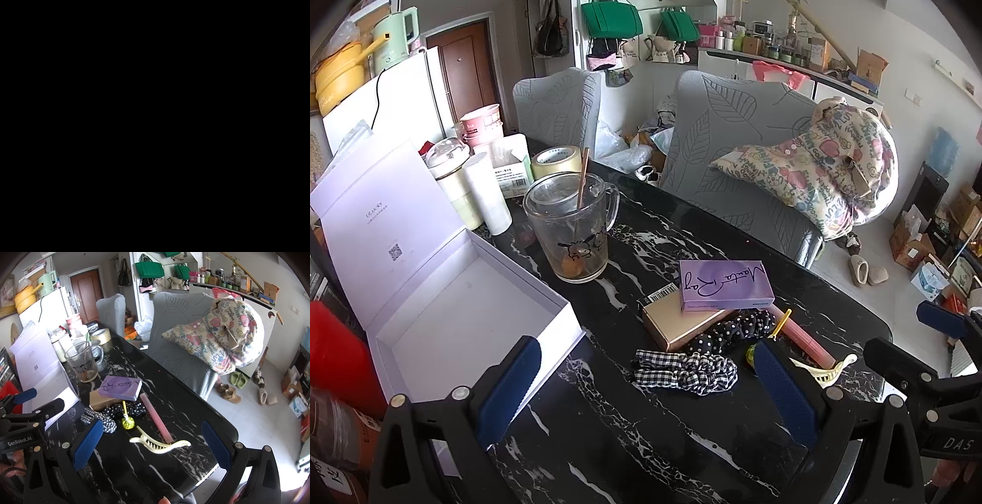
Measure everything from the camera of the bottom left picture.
Judge whether the yellow-wrapped lollipop @ 128,421 lies more than 14 centimetres away from the camera. (yes/no)
yes
I'd like the distance from the camera to the pink tube @ 156,418. Measure in cm. Leave out the unit.
23.6
How far does the spot at 80,416 lie from the point of view of this shot in cm? Leave out the unit.
26.3
What depth does the camera see the spot at 109,334 at in cm? Leave out the unit.
52.3
Not the pixel distance, the real one: how far is the pink tube @ 156,418 from the spot at 90,389 in cm? Leave out the unit.
21.9
